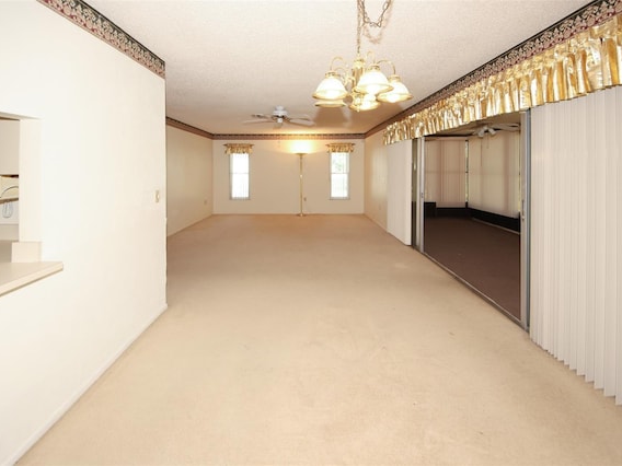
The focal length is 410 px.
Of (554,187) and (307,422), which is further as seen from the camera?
(554,187)

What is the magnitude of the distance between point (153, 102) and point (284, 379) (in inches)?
108

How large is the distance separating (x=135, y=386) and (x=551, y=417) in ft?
8.03

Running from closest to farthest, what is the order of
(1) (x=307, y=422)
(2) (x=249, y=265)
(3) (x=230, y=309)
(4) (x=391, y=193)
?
(1) (x=307, y=422)
(3) (x=230, y=309)
(2) (x=249, y=265)
(4) (x=391, y=193)

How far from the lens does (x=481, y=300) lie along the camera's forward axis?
4342 mm

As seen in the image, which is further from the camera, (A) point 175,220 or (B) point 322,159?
(B) point 322,159

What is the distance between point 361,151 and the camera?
12.6 m

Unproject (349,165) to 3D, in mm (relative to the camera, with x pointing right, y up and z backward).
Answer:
(1209, 2080, -12763)

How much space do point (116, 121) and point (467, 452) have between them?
310 cm

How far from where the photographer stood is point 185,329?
362 centimetres

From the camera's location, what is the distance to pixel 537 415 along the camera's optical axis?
2.22 m

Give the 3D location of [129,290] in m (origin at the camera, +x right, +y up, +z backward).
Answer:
(-1.46, -0.46, -3.39)

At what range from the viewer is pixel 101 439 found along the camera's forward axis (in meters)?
2.11

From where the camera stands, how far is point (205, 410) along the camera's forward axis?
234cm

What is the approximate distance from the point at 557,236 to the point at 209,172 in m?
11.0

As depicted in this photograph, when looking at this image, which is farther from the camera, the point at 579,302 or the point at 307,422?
the point at 579,302

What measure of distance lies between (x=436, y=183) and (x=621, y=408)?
10962 millimetres

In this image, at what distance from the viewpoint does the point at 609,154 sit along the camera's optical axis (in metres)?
2.37

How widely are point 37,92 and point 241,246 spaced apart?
18.2 ft

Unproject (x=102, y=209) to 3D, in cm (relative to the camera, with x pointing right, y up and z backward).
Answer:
(-145, 16, -293)

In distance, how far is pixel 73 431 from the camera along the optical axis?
2.19 meters

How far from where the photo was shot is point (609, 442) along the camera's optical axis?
198 centimetres

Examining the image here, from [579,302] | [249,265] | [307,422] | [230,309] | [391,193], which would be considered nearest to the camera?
[307,422]
